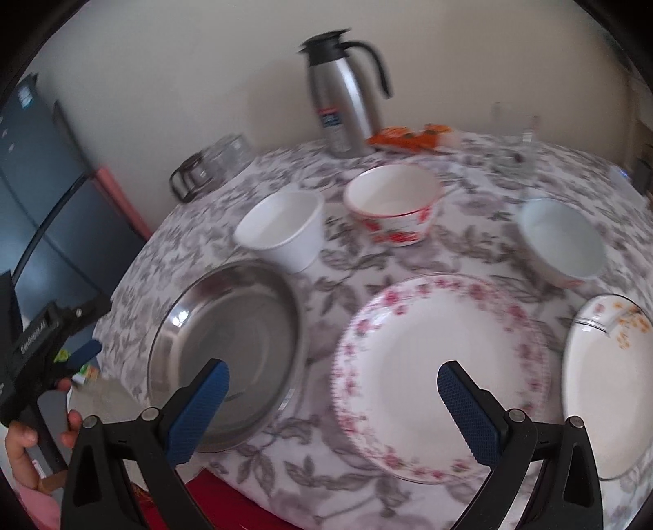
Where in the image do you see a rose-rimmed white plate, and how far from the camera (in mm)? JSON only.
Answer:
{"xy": [408, 367], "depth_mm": 202}

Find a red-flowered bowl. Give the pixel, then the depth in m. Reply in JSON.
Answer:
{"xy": [394, 204], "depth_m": 0.329}

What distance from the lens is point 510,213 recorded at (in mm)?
264

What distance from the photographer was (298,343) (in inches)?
8.65

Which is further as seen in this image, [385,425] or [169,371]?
[169,371]

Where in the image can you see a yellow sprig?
(624, 333)

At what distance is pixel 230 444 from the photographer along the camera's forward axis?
0.179m

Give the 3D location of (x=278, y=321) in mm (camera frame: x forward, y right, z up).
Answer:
(278, -59, -38)

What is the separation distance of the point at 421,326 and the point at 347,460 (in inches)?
5.36

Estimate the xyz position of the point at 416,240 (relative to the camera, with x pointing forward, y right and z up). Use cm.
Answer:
(27.7, 10.0, 5.4)

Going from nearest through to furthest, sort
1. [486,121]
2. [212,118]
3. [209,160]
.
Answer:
[486,121] → [209,160] → [212,118]

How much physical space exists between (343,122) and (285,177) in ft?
0.570

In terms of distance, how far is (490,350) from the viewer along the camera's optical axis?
0.182 metres

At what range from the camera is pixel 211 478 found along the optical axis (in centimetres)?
18.1

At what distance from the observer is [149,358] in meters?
0.260

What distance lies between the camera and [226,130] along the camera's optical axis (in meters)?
0.642

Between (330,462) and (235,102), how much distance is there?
2.759 feet

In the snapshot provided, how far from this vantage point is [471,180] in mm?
321

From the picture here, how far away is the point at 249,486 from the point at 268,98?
0.798 metres

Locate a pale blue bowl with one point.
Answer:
(561, 241)

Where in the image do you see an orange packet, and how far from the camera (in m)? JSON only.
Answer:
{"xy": [408, 137], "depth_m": 0.394}

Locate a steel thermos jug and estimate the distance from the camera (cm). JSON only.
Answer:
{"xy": [345, 98], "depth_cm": 36.7}

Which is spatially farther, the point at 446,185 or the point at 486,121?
the point at 486,121
